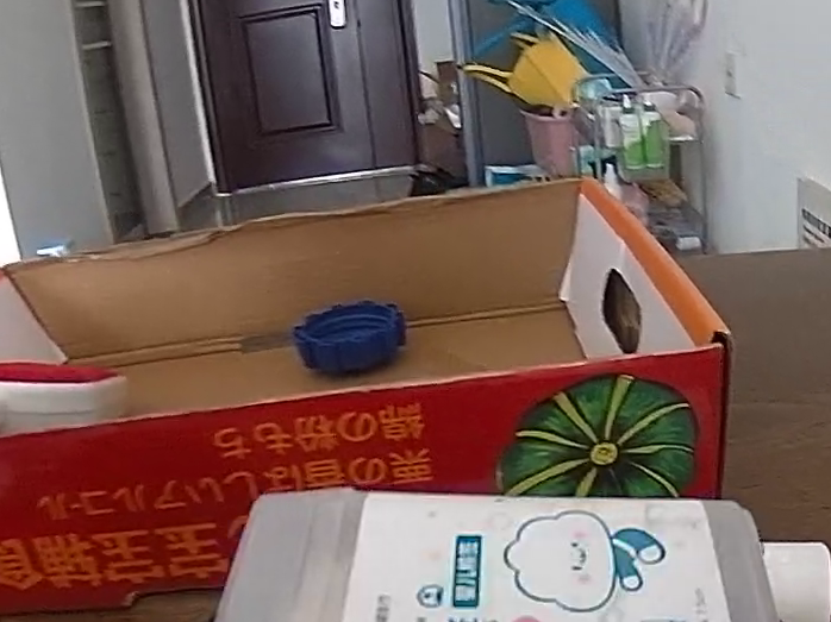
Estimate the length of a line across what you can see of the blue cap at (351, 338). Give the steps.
Real span: about 5.3 cm
Endpoints: (298, 350), (406, 326)
Apparent span = sqrt((406 - 298)^2 + (350 - 326)^2) = 111 px
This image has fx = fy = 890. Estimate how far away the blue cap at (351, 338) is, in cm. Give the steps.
Depth = focal length * real span / apparent span = 890 * 5.3 / 111 = 42.5 cm
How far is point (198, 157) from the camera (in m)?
4.387
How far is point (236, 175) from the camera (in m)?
4.594
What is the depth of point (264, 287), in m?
0.455
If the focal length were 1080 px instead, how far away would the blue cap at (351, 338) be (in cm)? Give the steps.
Depth = focal length * real span / apparent span = 1080 * 5.3 / 111 = 51.6 cm
